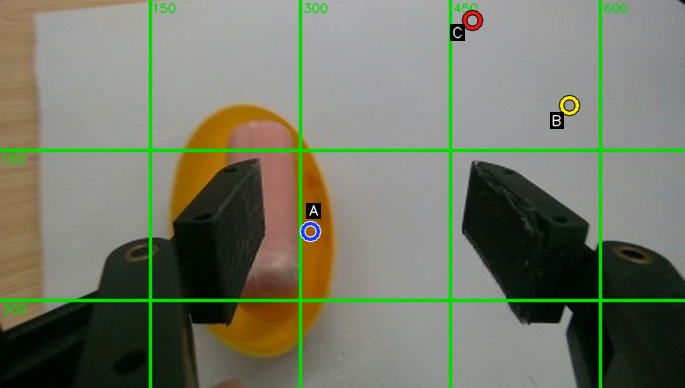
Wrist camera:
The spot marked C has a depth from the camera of thirty-seven centimetres.
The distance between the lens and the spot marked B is thirty-two centimetres.
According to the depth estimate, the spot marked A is nineteen centimetres from the camera.
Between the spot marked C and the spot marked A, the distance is thirty-one centimetres.
